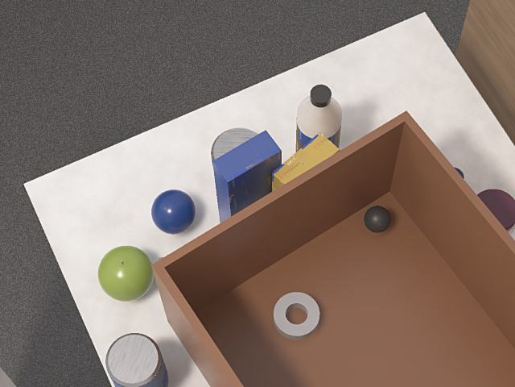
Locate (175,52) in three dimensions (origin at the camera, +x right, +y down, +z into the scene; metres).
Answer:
(-0.213, -0.368, 2.793)

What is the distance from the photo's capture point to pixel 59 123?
106.61 inches

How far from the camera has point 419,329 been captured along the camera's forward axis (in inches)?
60.38

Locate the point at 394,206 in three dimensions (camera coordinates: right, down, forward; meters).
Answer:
(0.207, 0.020, 1.617)

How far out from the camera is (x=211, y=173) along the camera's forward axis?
1.65m

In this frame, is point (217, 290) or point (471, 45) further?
point (471, 45)

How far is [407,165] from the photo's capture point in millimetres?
1508

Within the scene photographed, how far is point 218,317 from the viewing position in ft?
5.08

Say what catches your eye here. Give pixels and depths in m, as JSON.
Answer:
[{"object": "box", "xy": [245, 174], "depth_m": 1.430}]

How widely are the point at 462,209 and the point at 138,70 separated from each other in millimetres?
1509

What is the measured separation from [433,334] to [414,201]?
0.632 feet

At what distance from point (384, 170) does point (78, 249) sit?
1.535 feet

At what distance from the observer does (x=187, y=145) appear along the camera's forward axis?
167.2 cm

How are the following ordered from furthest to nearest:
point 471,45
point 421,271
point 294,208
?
point 471,45
point 421,271
point 294,208

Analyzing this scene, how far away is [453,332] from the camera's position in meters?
1.53

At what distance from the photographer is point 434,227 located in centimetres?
154.5

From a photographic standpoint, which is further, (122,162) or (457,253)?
(122,162)

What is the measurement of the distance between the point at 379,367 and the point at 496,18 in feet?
2.08
